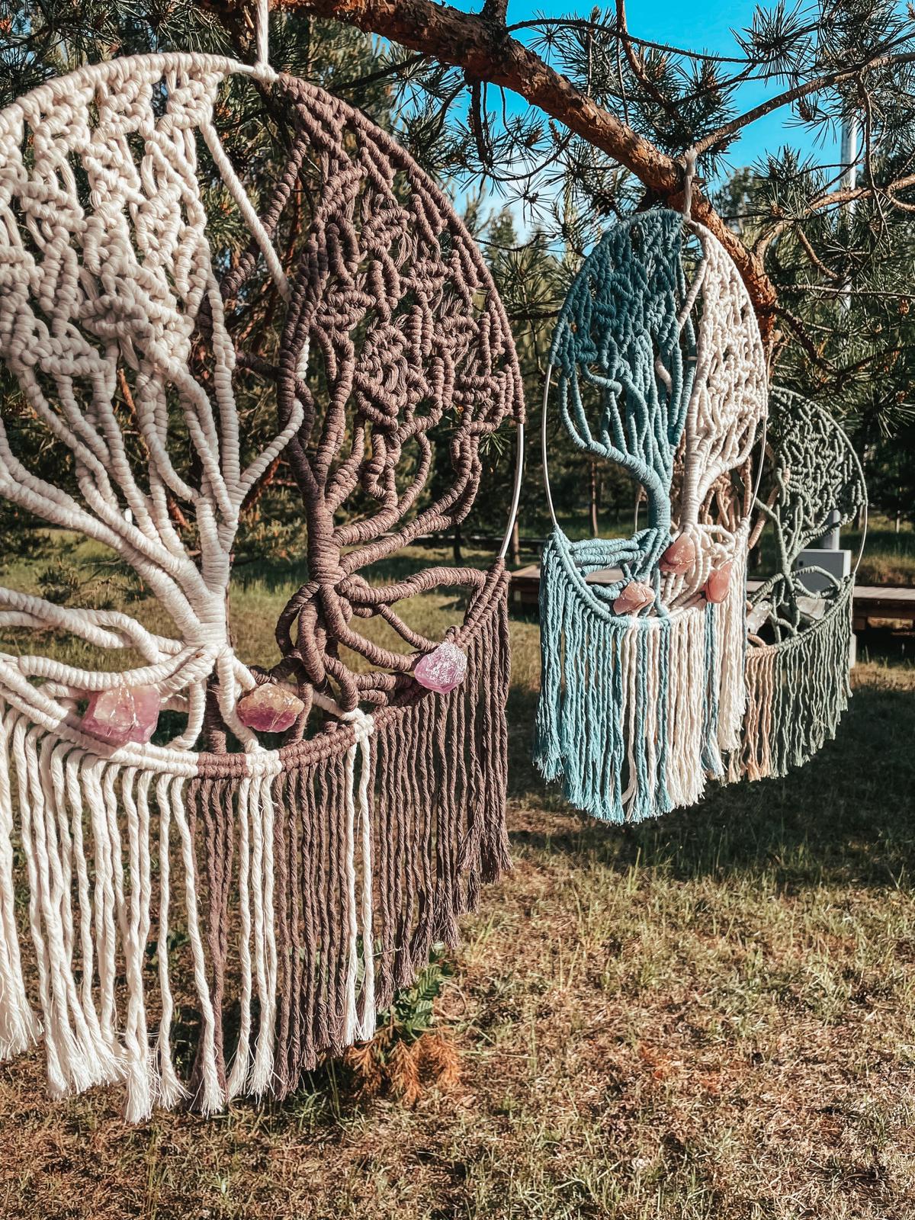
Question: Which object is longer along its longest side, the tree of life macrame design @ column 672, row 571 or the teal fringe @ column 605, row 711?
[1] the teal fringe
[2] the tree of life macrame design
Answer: [2] the tree of life macrame design

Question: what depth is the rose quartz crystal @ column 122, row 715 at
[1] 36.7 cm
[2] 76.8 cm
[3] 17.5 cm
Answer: [2] 76.8 cm

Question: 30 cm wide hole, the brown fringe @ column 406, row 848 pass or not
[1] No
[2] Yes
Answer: [2] Yes

